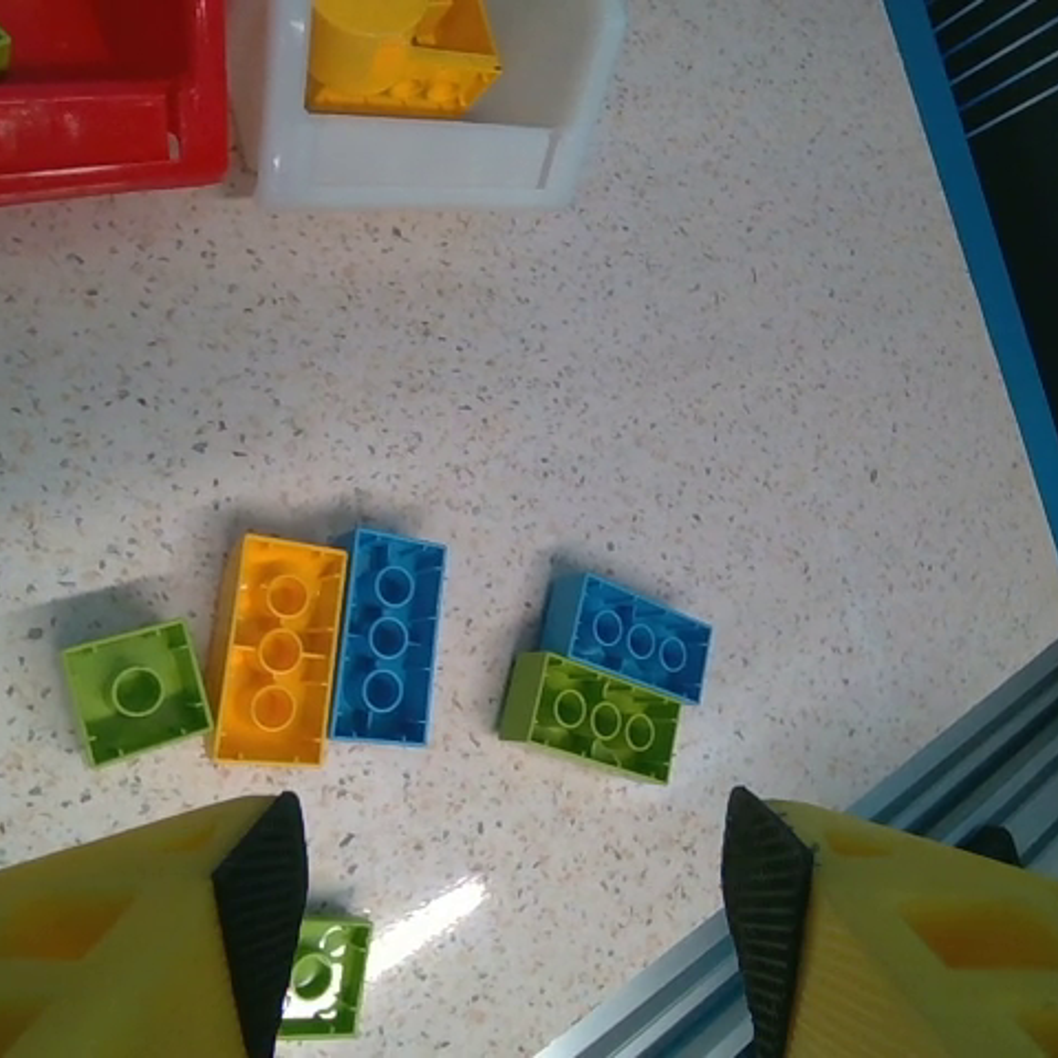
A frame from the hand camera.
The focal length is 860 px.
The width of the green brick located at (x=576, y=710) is 3.2 cm.
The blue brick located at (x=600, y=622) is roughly 2.9 cm across.
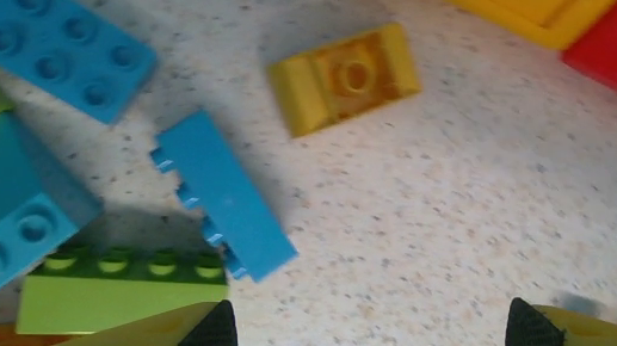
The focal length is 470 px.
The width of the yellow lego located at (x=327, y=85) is 3.0 cm.
